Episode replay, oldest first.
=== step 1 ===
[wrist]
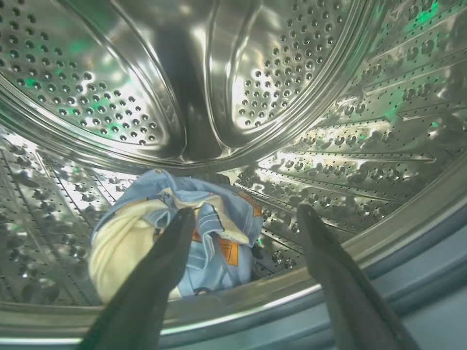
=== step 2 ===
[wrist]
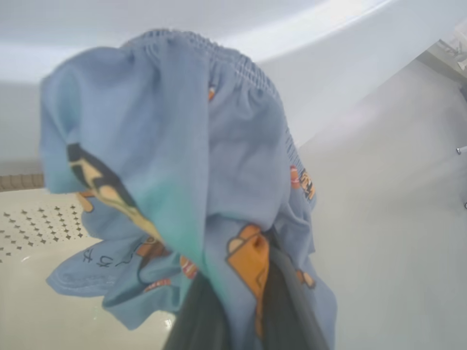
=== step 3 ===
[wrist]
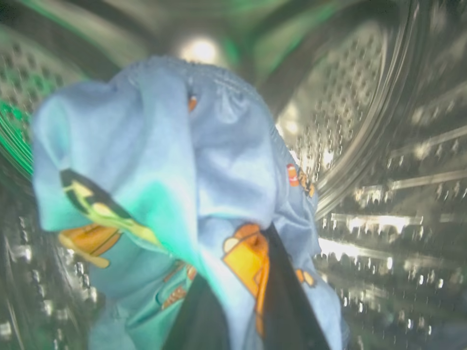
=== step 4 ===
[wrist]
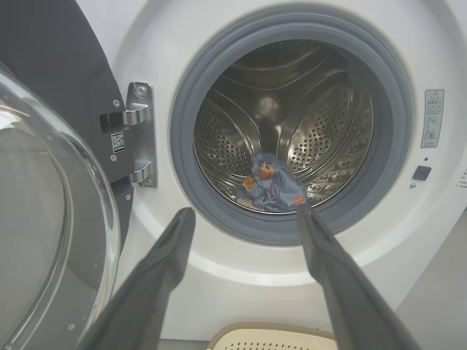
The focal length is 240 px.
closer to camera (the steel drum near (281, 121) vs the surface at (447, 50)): surface at (447, 50)
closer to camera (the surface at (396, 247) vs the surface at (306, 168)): surface at (396, 247)
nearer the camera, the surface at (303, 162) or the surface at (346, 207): surface at (346, 207)
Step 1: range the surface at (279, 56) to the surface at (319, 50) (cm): 5.1
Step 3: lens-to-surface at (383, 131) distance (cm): 28.0
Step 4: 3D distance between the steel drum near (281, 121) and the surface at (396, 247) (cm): 40.7
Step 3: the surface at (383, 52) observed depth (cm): 24.8
